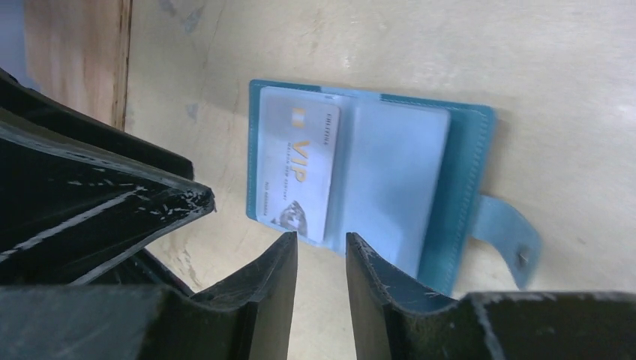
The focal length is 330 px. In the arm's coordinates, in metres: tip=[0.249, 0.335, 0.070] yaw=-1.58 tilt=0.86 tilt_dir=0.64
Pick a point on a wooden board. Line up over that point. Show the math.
Wooden board: at (78, 29)
Going straight down, the gripper lands at: (370, 218)
Gap right in the image ≈ -0.328 m
Gap up in the image ≈ 0.153 m
Image right, in the arm's axes = (cos(yaw), sin(yaw)) = (cos(-1.58), sin(-1.58)) = (-0.009, -1.000)
Image up, in the arm's axes = (-sin(yaw), cos(yaw)) = (1.000, -0.009)
Move = gap right × image right + gap up × image up = -0.328 × (-0.009, -1.000) + 0.153 × (1.000, -0.009) = (0.156, 0.327) m
Target = tip + move = (0.249, 0.335) + (0.156, 0.327) = (0.405, 0.662) m
Distance to move = √(0.156² + 0.327²) = 0.362 m
Lined up to begin with (within 0.02 m)? 0.362 ≥ 0.02, so no
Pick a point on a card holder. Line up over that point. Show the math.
Card holder: at (391, 175)
Going straight down, the gripper lands at: (370, 218)
Gap right in the image ≈ 0.012 m
Gap up in the image ≈ 0.025 m
Image right, in the arm's axes = (cos(yaw), sin(yaw)) = (cos(-1.58), sin(-1.58)) = (-0.009, -1.000)
Image up, in the arm's axes = (-sin(yaw), cos(yaw)) = (1.000, -0.009)
Move = gap right × image right + gap up × image up = 0.012 × (-0.009, -1.000) + 0.025 × (1.000, -0.009) = (0.025, -0.012) m
Target = tip + move = (0.249, 0.335) + (0.025, -0.012) = (0.274, 0.323) m
Distance to move = √(0.025² + (-0.012)²) = 0.028 m
Lined up to begin with (within 0.02 m)? 0.028 ≥ 0.02, so no
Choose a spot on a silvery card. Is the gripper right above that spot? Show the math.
Silvery card: at (298, 119)
Going straight down, the gripper lands at: (370, 218)
Gap right in the image ≈ -0.047 m
Gap up in the image ≈ 0.057 m
Image right, in the arm's axes = (cos(yaw), sin(yaw)) = (cos(-1.58), sin(-1.58)) = (-0.009, -1.000)
Image up, in the arm's axes = (-sin(yaw), cos(yaw)) = (1.000, -0.009)
Move = gap right × image right + gap up × image up = -0.047 × (-0.009, -1.000) + 0.057 × (1.000, -0.009) = (0.057, 0.046) m
Target = tip + move = (0.249, 0.335) + (0.057, 0.046) = (0.306, 0.381) m
Distance to move = √(0.057² + 0.046²) = 0.073 m
Lined up (within 0.02 m)? 0.073 ≥ 0.02, so no
